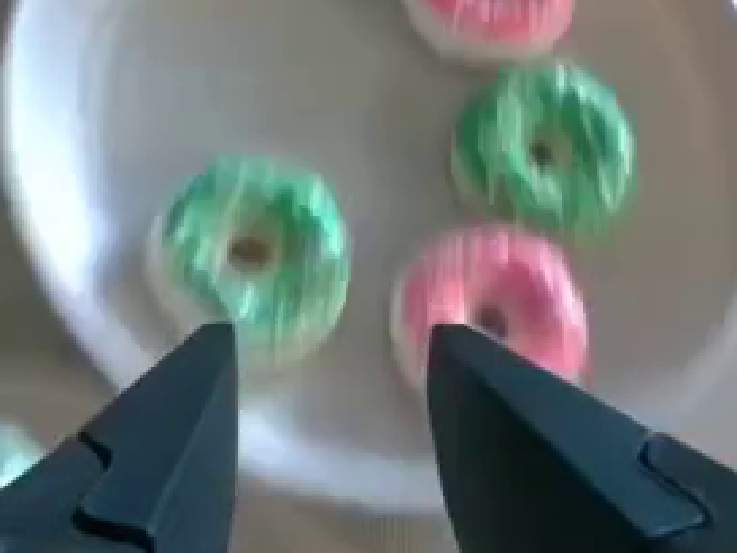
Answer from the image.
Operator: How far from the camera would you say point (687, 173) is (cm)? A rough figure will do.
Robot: Looks like 23 cm.
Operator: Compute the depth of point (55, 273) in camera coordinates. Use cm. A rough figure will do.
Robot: Its depth is about 18 cm.
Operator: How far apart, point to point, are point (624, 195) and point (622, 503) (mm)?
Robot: That's roughly 166 mm.
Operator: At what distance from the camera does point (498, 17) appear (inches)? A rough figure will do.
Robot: I'd estimate 9 in.
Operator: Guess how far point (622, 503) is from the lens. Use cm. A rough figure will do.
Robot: I'd say 7 cm.
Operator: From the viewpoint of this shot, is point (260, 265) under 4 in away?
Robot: No
